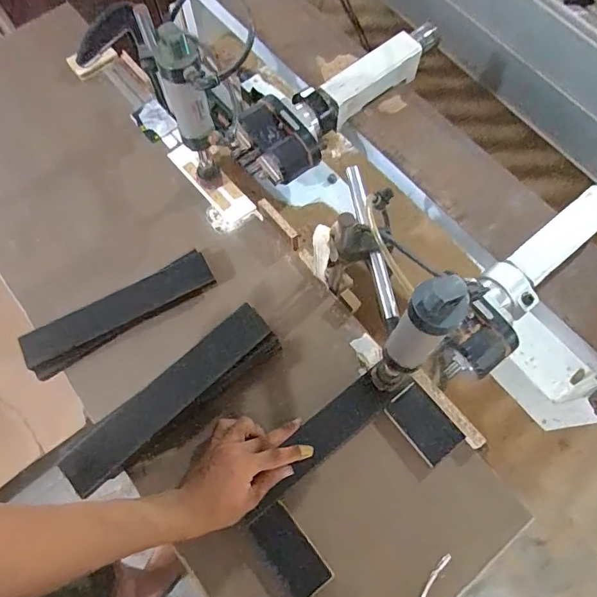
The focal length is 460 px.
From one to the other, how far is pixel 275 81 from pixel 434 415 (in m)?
0.987

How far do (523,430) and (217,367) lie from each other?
1.278 m

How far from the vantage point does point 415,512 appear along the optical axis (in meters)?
0.597

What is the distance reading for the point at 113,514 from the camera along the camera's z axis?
480 mm

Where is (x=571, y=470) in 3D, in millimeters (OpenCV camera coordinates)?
(854, 537, 1437)

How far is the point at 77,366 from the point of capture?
67.3cm

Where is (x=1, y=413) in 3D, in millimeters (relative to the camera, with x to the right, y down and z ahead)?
(-938, 362, 1452)

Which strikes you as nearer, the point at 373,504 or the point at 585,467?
the point at 373,504

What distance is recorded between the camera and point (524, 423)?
1494mm

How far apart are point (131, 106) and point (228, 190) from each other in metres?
0.277

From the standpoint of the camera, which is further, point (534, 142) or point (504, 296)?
point (534, 142)

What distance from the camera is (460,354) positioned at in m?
0.641

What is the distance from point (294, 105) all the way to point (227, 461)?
59.4 cm

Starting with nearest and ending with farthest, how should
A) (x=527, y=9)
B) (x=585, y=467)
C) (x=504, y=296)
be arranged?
(x=504, y=296) < (x=527, y=9) < (x=585, y=467)

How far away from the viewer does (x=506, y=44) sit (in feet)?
4.293

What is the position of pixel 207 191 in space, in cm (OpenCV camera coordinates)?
(-15.2, -17.8, 76.4)

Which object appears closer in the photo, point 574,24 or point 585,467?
point 574,24

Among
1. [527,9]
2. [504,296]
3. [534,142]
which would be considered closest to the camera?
[504,296]

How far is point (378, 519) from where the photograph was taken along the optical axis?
59.6 centimetres

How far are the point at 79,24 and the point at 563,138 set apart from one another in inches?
51.92

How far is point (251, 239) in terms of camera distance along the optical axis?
0.759 meters

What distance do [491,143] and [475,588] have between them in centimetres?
167.9

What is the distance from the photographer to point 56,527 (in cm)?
43.6
